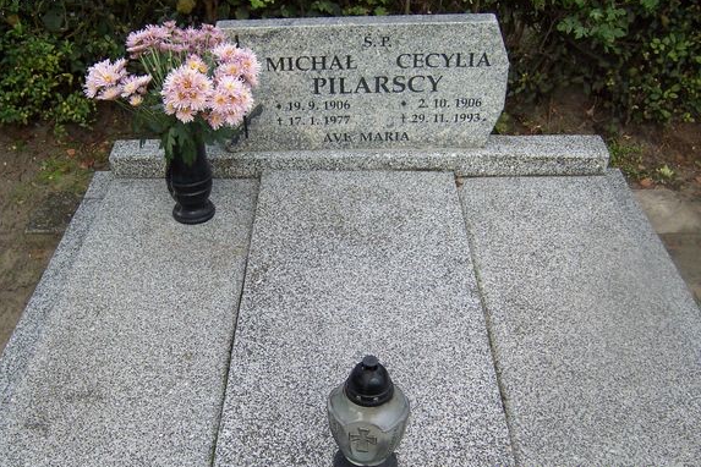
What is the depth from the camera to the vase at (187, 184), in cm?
223.2
